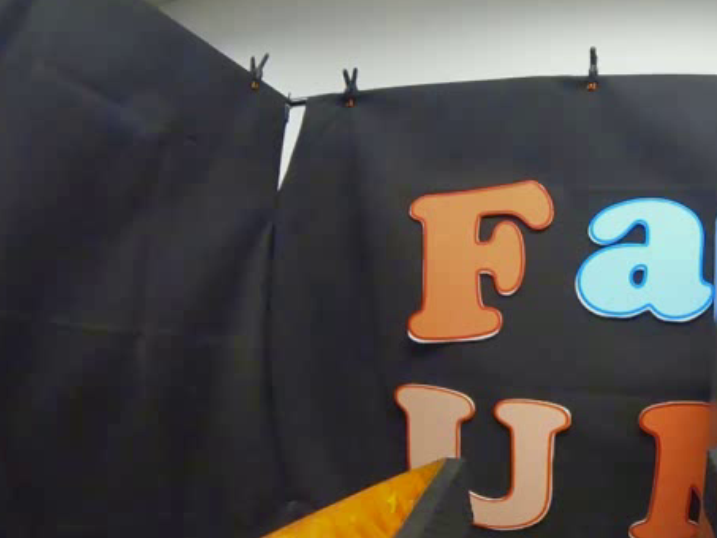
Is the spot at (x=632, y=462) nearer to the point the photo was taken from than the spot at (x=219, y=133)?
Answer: yes
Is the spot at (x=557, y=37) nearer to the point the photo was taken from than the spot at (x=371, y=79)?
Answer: no
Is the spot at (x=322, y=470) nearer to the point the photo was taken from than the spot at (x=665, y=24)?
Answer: yes
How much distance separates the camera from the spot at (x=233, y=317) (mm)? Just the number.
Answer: 966
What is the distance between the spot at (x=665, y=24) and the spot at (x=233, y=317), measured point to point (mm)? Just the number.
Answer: 1428
